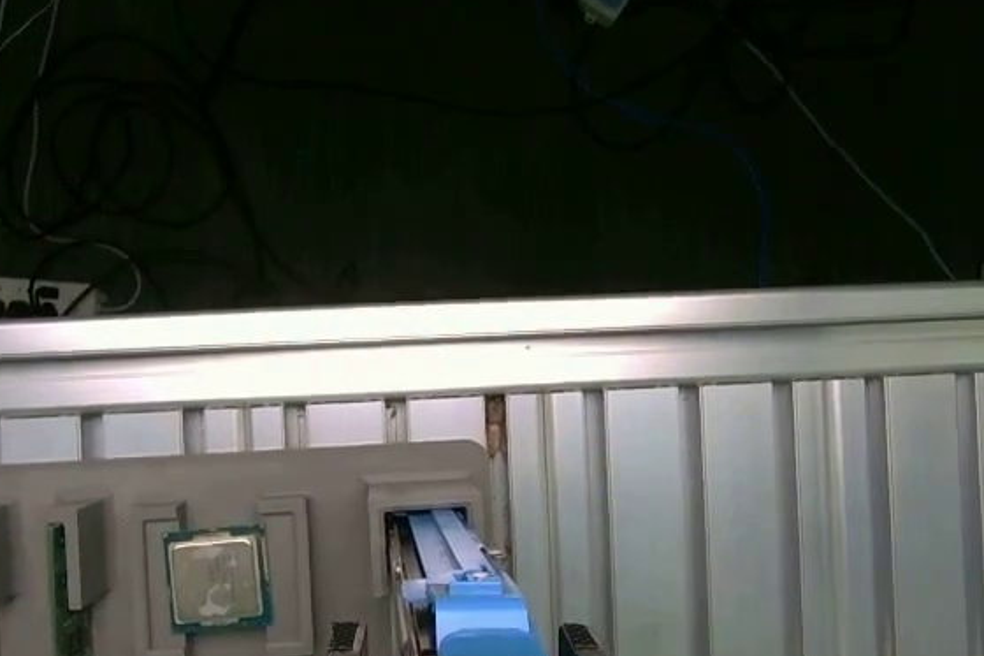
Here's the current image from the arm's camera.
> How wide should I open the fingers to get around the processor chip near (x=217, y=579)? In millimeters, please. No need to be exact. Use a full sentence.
To fit around the processor chip near (x=217, y=579), the fingers should spread 37 mm.
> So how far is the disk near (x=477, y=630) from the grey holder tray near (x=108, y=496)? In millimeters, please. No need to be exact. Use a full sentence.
Measured in 3D, the distance from the disk near (x=477, y=630) to the grey holder tray near (x=108, y=496) is 187 mm.
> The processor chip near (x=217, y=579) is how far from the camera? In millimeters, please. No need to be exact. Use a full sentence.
Measured from the camera, the processor chip near (x=217, y=579) is 253 mm away.
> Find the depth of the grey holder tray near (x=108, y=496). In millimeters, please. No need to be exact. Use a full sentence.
In this image, the depth of the grey holder tray near (x=108, y=496) is roughly 261 mm.
